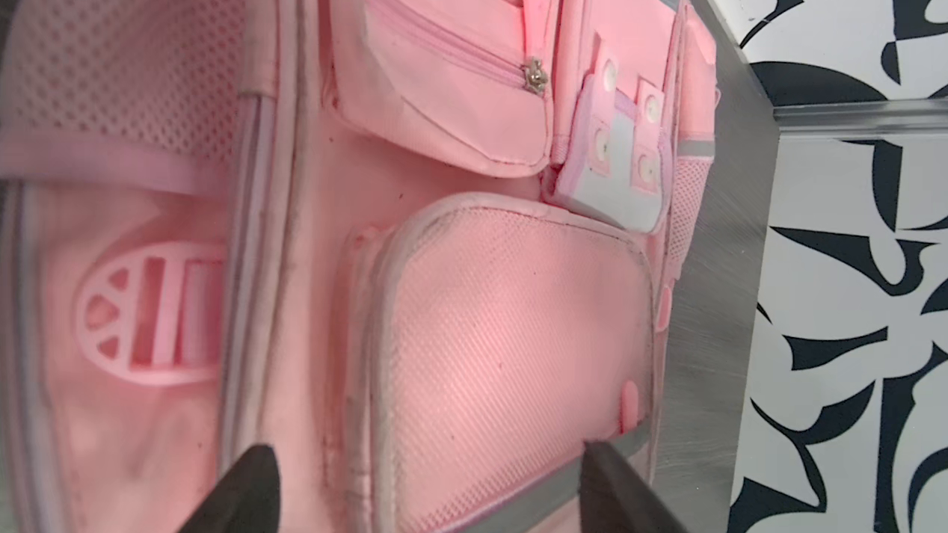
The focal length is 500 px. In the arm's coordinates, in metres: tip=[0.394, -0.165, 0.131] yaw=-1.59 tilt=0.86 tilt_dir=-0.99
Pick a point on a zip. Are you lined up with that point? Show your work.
Zip: at (523, 75)
Where the gripper would land, going straight down: (244, 374)
Gap right in the image ≈ 0.119 m
Gap up in the image ≈ 0.094 m
Image right, in the arm's axes = (cos(yaw), sin(yaw)) = (cos(-1.59), sin(-1.59)) = (-0.019, -1.000)
Image up, in the arm's axes = (-sin(yaw), cos(yaw)) = (1.000, -0.019)
Move = gap right * image right + gap up * image up = 0.119 * (-0.019, -1.000) + 0.094 * (1.000, -0.019) = (0.092, -0.121) m
New position = tip + move = (0.394, -0.165) + (0.092, -0.121) = (0.486, -0.286) m
Distance to move = sqrt(0.092^2 + (-0.121)^2) = 0.152 m
Lined up (within 0.02 m)? 0.152 >= 0.02, so no
